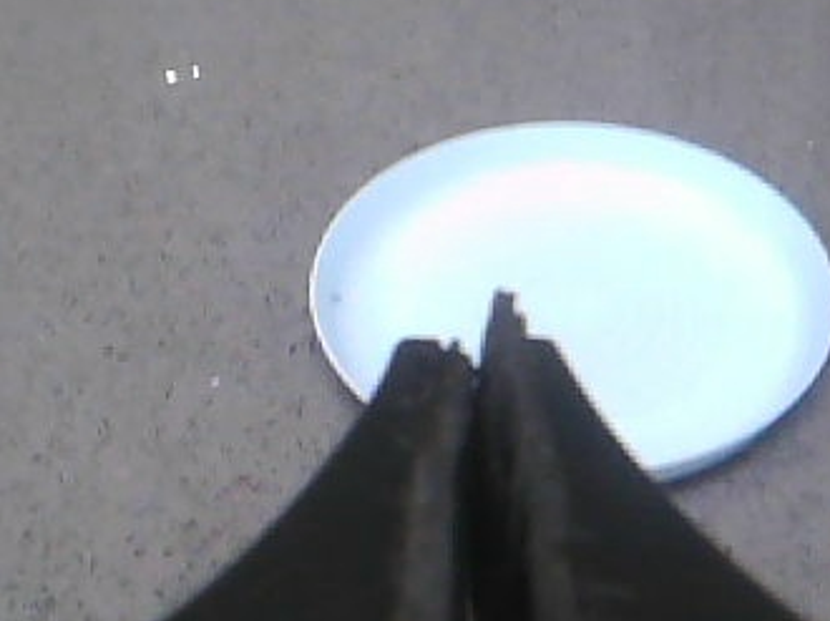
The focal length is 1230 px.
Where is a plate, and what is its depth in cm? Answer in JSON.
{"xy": [672, 275], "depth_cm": 46.3}
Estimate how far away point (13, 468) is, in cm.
39.8
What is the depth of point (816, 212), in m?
0.492
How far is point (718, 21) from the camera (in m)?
0.614
